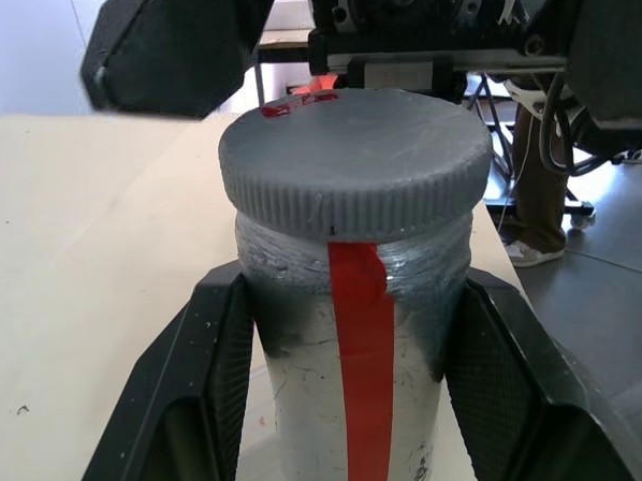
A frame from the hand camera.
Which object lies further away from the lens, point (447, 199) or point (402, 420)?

Point (402, 420).

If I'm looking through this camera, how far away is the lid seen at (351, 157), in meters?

0.066 m.

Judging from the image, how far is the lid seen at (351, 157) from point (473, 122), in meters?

0.025 m.

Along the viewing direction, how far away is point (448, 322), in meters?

0.078 m.

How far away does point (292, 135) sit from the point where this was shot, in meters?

0.074 m.

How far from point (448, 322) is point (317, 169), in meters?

0.038 m.

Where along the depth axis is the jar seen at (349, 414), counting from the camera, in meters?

0.081 m.

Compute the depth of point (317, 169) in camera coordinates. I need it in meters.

0.063 m.

